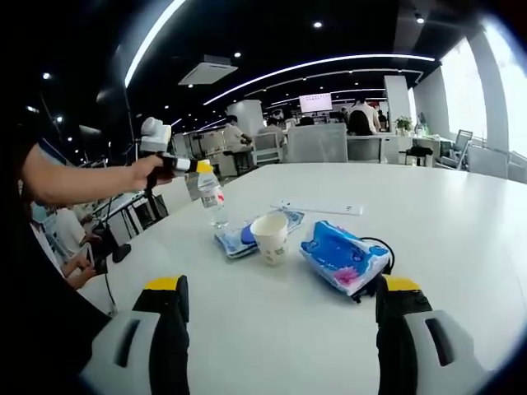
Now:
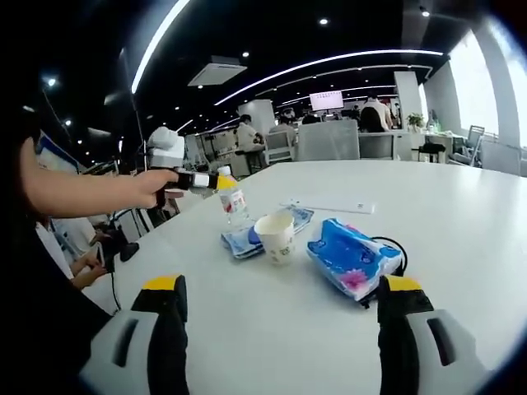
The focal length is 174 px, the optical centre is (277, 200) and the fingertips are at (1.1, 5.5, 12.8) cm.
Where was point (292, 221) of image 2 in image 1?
[286, 222]
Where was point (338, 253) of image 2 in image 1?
[330, 252]
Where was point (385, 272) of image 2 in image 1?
[376, 270]
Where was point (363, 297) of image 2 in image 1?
[355, 292]
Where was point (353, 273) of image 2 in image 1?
[345, 270]
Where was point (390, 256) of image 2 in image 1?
[379, 254]
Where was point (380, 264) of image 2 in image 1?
[369, 262]
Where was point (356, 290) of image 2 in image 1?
[348, 286]
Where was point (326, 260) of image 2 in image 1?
[319, 259]
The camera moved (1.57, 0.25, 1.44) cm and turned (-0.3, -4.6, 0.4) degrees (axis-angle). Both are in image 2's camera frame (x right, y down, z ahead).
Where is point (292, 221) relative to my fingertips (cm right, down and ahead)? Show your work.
Match in image 1: (286, 222)
Lens distortion: small
Without the rotation = (286, 222) rotated by (0.3, 4.6, -0.4) degrees = (300, 221)
Disparity in x = 300 − 292 = 8 px, too small to triangulate
Estimated depth ≈ 31.9 cm
Right of the camera = (x − centre x) × depth / focal length = (292 − 277) × 31.9 / 174 = 2.8 cm
Down from the camera = (y − centre y) × depth / focal length = (221 − 200) × 31.9 / 174 = 3.9 cm
Offset = (right, down, depth) − fingertips = (2.8, 3.9, 31.9) − (1.1, 5.5, 12.8) = (1.7, -1.6, 19.1) cm
Between the fingers? no
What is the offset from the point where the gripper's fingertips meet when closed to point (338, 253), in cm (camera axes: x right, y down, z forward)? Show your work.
Match in image 1: (330, 252)
Lens distortion: small
Without the rotation = (330, 252) rotated by (0.3, 4.6, -0.4) degrees = (346, 252)
Disparity in x = 346 − 338 = 8 px, too small to triangulate
Estimated depth ≈ 25.5 cm
Right of the camera ≈ 9.8 cm
Down from the camera ≈ 8.4 cm
Offset = (right, down, depth) − fingertips = (9.8, 8.4, 25.5) − (1.1, 5.5, 12.8) = (8.7, 2.9, 12.7) cm
Between the fingers? no
